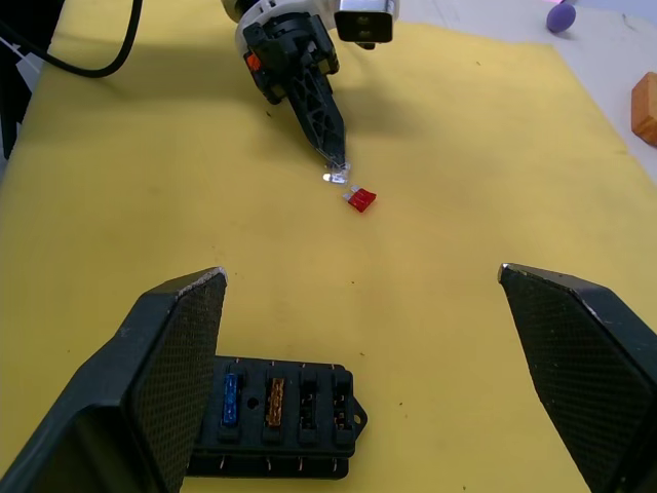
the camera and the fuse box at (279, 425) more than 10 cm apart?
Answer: Yes.
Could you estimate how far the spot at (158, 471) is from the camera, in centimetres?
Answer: I'd say 6.4 cm.
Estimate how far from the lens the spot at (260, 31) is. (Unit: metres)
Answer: 0.268 m from the camera.
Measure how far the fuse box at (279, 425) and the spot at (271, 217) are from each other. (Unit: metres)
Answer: Roughly 0.123 m.
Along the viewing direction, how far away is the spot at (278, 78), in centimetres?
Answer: Roughly 28.3 cm from the viewpoint.
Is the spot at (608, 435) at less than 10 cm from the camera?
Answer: Yes.
